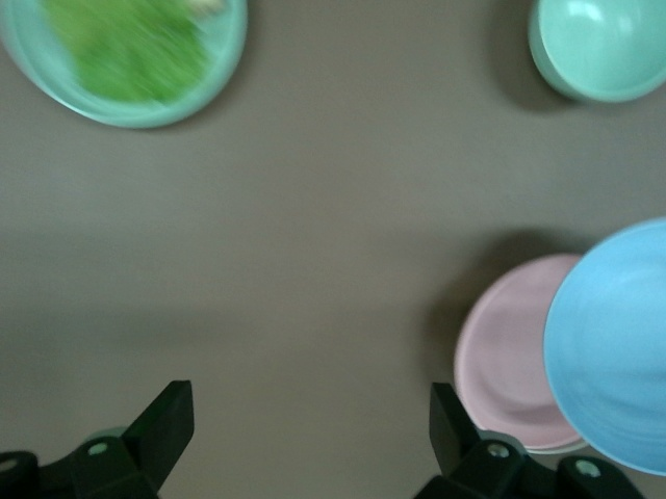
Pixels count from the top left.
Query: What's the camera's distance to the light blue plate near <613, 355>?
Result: 37.6 cm.
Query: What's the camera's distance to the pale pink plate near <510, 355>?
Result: 39.7 cm.
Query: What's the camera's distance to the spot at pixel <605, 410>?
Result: 35.9 cm.
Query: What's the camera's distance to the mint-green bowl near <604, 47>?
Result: 36.9 cm.
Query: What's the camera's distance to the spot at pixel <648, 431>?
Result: 35.1 cm.
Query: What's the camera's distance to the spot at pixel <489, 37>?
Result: 37.7 cm.
